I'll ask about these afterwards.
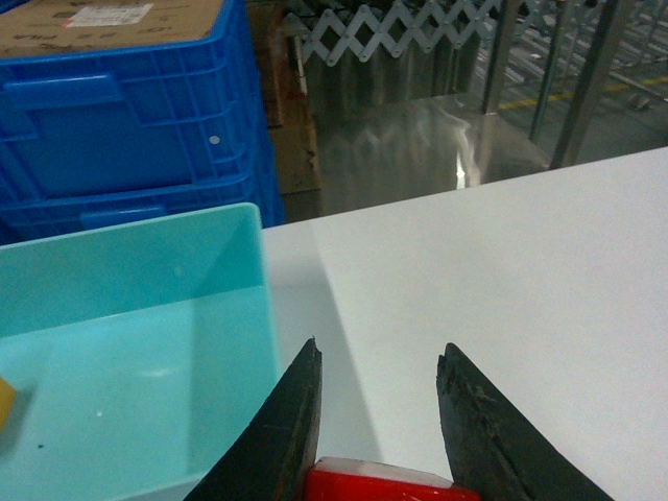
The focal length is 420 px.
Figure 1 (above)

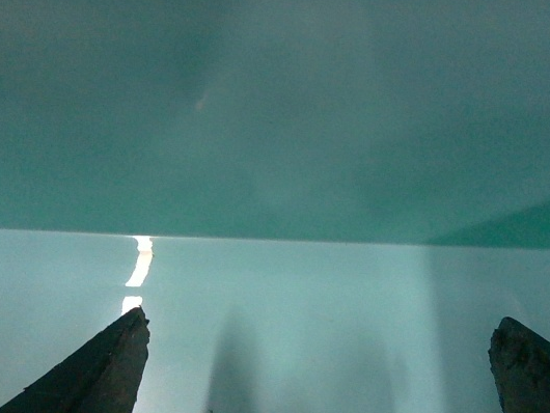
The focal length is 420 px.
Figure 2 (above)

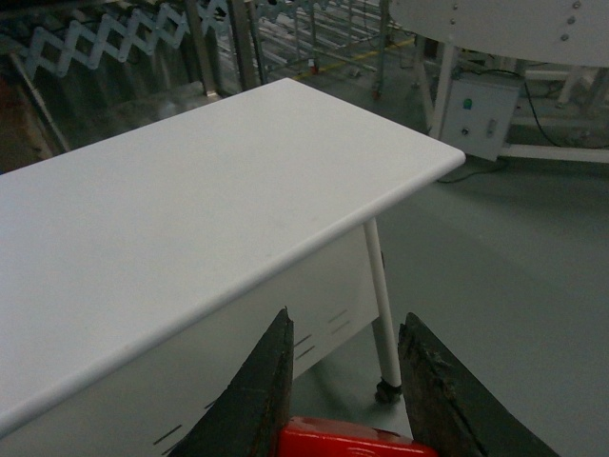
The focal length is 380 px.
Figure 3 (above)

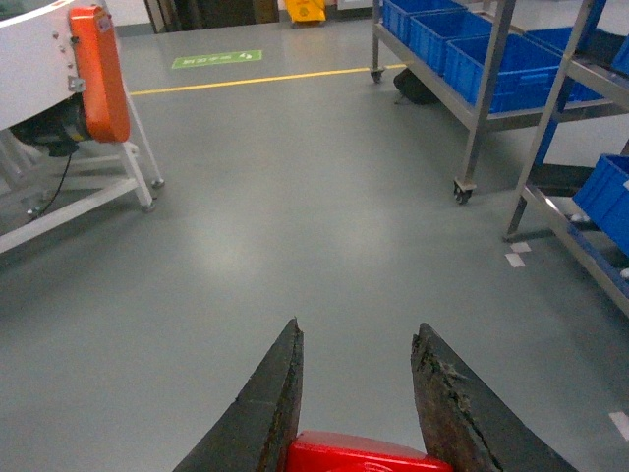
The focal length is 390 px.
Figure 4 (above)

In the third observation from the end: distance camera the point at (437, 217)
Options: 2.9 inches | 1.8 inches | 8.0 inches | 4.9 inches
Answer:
4.9 inches
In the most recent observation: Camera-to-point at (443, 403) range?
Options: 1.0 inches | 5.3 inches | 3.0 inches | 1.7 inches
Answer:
3.0 inches
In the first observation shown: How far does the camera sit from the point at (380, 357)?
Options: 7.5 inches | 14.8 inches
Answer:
14.8 inches
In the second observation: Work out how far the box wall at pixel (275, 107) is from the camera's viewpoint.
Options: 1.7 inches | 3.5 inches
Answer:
3.5 inches
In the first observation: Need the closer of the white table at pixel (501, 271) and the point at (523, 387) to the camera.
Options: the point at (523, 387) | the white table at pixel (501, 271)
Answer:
the point at (523, 387)
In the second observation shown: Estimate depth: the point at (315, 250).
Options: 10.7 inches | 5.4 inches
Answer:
5.4 inches
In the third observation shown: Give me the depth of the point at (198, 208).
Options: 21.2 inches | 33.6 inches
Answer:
21.2 inches
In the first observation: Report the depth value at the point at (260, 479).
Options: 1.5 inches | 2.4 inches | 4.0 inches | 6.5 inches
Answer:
2.4 inches
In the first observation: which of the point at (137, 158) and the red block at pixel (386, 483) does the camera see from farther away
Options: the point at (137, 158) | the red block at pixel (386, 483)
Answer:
the point at (137, 158)
